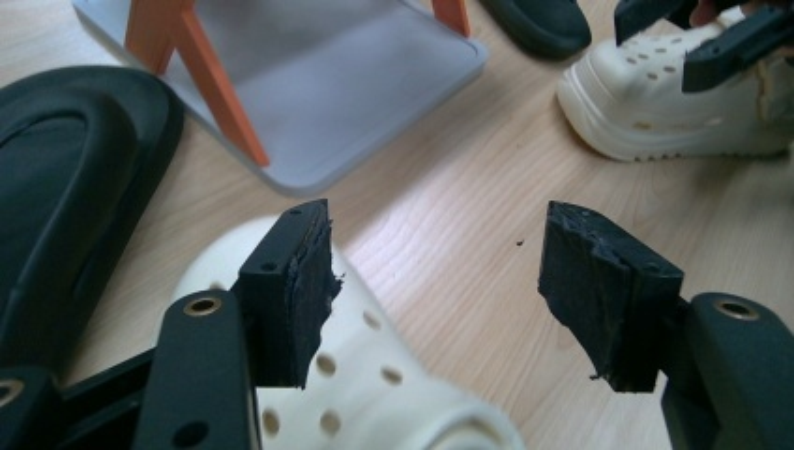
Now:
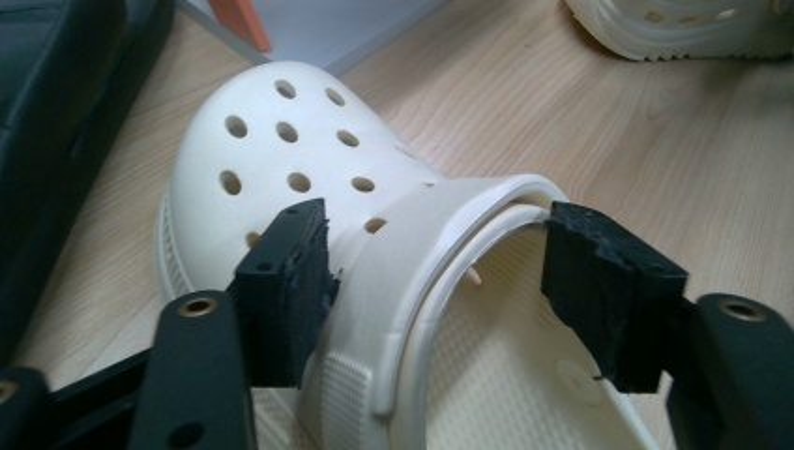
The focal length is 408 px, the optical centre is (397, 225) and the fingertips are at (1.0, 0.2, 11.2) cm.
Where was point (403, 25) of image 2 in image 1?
[399, 129]
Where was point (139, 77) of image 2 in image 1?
[146, 193]
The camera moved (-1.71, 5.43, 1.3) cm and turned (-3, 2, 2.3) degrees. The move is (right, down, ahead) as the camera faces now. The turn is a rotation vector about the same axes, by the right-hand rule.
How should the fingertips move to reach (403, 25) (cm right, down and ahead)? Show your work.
Match in image 1: (399, 129)
Lens distortion: small
Without the rotation = (399, 129) rotated by (3, -2, -2.3) degrees = (380, 106)
Shift in y = 106 − 25 = 81 px
Pixels from centre = 106 − 225 = -119 px
Depth = (focal length × move down − pixels from centre × move ahead) / shift = (408 × 5.43 − (-119) × 1.3) / 81 = (2215.44 − (-154.7)) / 81 = 2370.14 / 81 = 29.3 cm
Right of the camera = (x − centre x) × depth / focal length = (403 − 397) × 29.3 / 408 = 0.4 cm
Down from the camera = (y − centre y) × depth / focal length = (25 − 225) × 29.3 / 408 = -14.4 cm
Offset = (right, down, depth) − fingertips = (0.4, -14.4, 29.3) − (1.0, 0.2, 11.2) = (-0.6, -14.6, 18.1) cm
Would closing now pinch that exact spot? no
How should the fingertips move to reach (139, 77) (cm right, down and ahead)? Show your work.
Match in image 1: (146, 193)
Lens distortion: small
Without the rotation = (146, 193) rotated by (3, -2, -2.3) degrees = (123, 181)
Shift in y = 181 − 77 = 104 px
Pixels from centre = 181 − 225 = -44 px
Depth = (focal length × move down − pixels from centre × move ahead) / shift = (408 × 5.43 − (-44) × 1.3) / 104 = (2215.44 − (-57.2)) / 104 = 2272.64 / 104 = 21.9 cm
Right of the camera ≈ -14.0 cm
Down from the camera ≈ -8.0 cm
Offset = (right, down, depth) − fingertips = (-14.0, -8.0, 21.9) − (1.0, 0.2, 11.2) = (-15.0, -8.2, 10.7) cm
Would closing now pinch that exact spot? no
